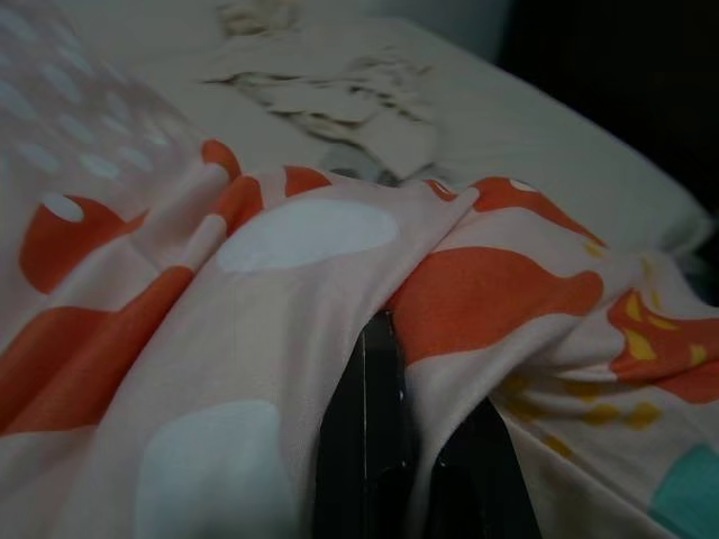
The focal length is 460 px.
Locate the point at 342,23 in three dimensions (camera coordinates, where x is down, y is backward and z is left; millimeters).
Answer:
(-549, -1028, 42)

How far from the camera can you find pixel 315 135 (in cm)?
78.7

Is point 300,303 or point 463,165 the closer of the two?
point 300,303

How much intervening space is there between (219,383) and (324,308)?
0.03m

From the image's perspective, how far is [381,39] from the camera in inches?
39.02

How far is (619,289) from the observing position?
11.2 cm

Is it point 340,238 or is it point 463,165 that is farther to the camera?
point 463,165

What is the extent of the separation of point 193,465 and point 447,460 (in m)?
0.04

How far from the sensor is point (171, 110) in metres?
0.18

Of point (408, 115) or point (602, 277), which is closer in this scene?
point (602, 277)

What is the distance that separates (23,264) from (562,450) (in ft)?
0.45

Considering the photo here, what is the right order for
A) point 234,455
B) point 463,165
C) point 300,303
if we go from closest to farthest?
point 234,455, point 300,303, point 463,165

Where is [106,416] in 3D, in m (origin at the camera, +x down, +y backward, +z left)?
(0.027, -0.079, 0.045)

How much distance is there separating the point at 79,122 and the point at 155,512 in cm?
13.2

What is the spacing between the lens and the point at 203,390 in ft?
0.25

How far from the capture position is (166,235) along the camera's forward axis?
0.13 m

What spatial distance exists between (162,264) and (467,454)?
9.2 cm

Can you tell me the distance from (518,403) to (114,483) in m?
0.08

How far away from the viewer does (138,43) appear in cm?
91.8

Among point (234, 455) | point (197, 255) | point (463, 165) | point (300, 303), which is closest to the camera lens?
point (234, 455)

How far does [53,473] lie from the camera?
84mm

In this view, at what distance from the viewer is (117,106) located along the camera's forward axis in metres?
0.16

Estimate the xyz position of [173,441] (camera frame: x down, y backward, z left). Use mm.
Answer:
(28, -70, 29)
